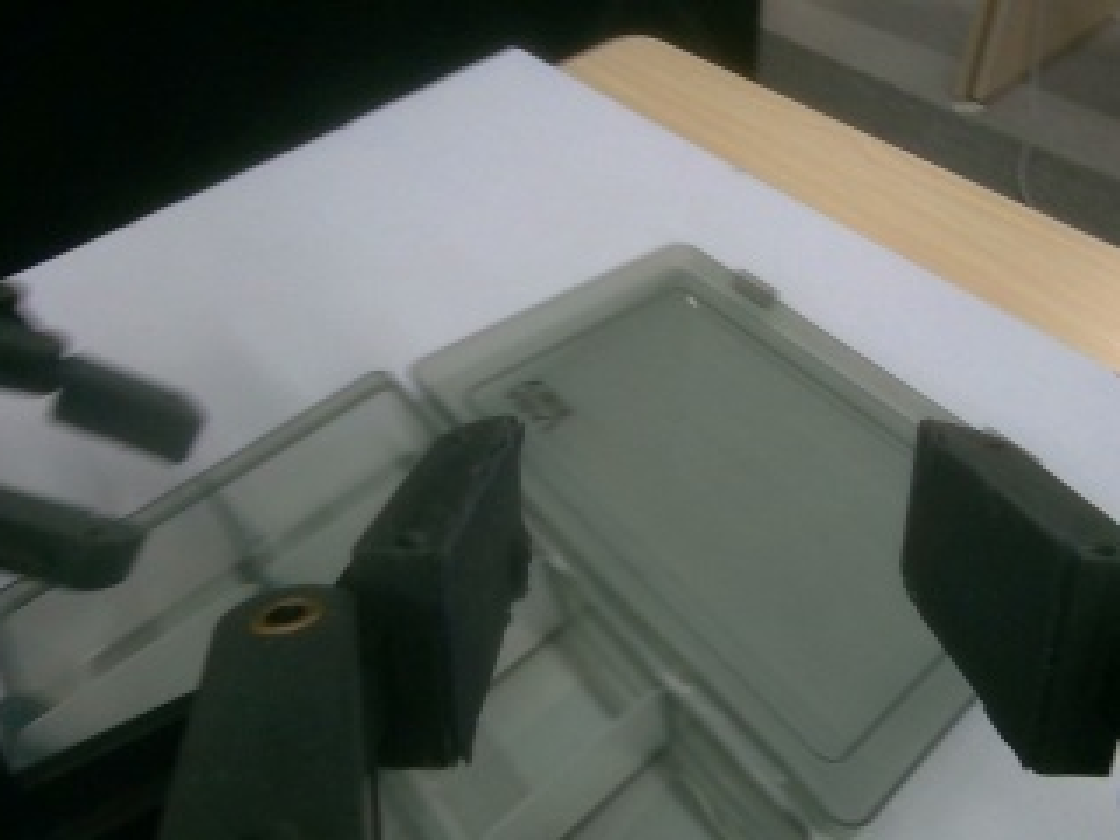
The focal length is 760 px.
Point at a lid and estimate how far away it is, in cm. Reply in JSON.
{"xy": [722, 446], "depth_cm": 27.8}
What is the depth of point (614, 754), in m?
0.186
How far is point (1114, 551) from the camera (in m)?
0.070
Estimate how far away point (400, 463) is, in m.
0.280
